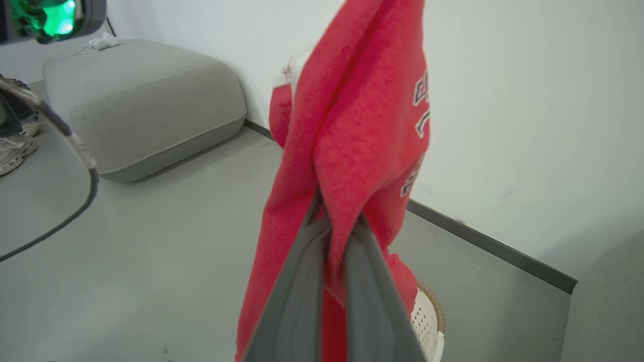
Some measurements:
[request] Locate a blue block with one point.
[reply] I can't tell, because I don't see any blue block.
[request] Give the pixel coordinates of a grey upholstered block.
[reply] x=141, y=106
